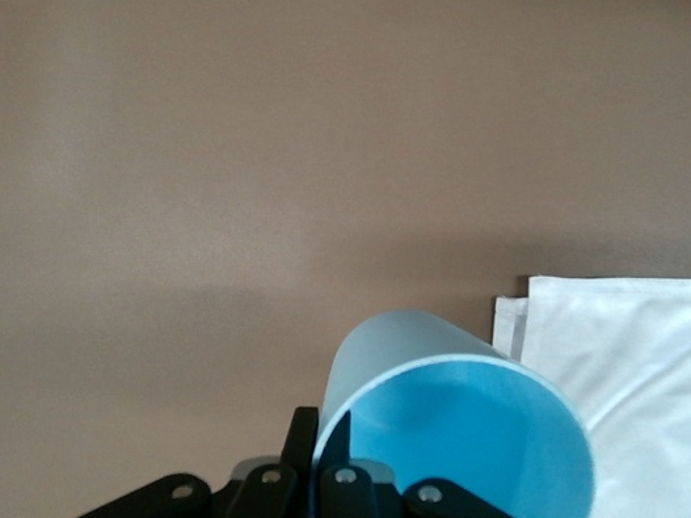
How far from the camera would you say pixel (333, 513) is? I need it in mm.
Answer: 99 millimetres
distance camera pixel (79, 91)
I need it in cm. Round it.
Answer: 33 centimetres
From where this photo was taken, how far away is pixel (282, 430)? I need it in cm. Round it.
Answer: 33 centimetres
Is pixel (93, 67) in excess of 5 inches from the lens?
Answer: yes
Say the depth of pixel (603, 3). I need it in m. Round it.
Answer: 0.32 metres
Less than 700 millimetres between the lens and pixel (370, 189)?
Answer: yes
